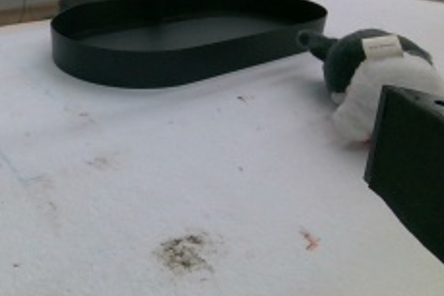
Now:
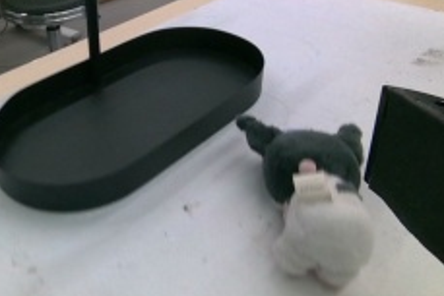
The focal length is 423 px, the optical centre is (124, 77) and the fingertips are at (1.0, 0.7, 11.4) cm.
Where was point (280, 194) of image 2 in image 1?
[341, 82]
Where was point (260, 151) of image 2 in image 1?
[322, 56]
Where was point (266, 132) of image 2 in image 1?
[329, 40]
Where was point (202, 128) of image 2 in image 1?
[262, 46]
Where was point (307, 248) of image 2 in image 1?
[373, 99]
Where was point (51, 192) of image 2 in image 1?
[109, 58]
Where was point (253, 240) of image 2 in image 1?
[309, 124]
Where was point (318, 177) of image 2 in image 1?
[389, 38]
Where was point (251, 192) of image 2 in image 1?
[308, 96]
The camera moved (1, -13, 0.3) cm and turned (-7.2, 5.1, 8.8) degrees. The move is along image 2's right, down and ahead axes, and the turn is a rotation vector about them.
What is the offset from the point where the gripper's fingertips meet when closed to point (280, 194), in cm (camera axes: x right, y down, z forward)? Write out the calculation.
In image 1: (341, 82)
Lens distortion: small
Corrected for the turn = (341, 82) rotated by (7.2, -5.1, -8.8) degrees = (292, 0)
Shift in y = 0 - 194 = -194 px
Pixels from centre = 0 - 77 = -77 px
Depth = (focal length * move down - pixels from centre * move ahead) / shift = (423 * (-13) - (-77) * 0.3) / (-194) = (-5499 - (-23.1)) / (-194) = -5475.9 / (-194) = 28.2 cm
Right of the camera = (x - centre x) * depth / focal length = (280 - 124) * 28.2 / 423 = 10.4 cm
Down from the camera = (y - centre y) * depth / focal length = (194 - 77) * 28.2 / 423 = 7.8 cm
From the fingertips = (right, down, depth) - fingertips = (10.4, 7.8, 28.2) - (1.0, 0.7, 11.4) = (9.4, 7.1, 16.8) cm
Would closing now pinch that exact spot? no
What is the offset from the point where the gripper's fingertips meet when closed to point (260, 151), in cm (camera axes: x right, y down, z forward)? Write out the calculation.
In image 1: (322, 56)
Lens distortion: small
Corrected for the turn = (322, 56) rotated by (7.2, -5.1, -8.8) degrees = (272, -23)
Shift in y = -23 - 151 = -174 px
Pixels from centre = -23 - 77 = -100 px
Depth = (focal length * move down - pixels from centre * move ahead) / shift = (423 * (-13) - (-100) * 0.3) / (-174) = (-5499 - (-30)) / (-174) = -5469 / (-174) = 31.4 cm
Right of the camera = (x - centre x) * depth / focal length = (260 - 124) * 31.4 / 423 = 10.1 cm
Down from the camera = (y - centre y) * depth / focal length = (151 - 77) * 31.4 / 423 = 5.5 cm
From the fingertips = (right, down, depth) - fingertips = (10.1, 5.5, 31.4) - (1.0, 0.7, 11.4) = (9.1, 4.8, 20.0) cm
Would closing now pinch that exact spot? no
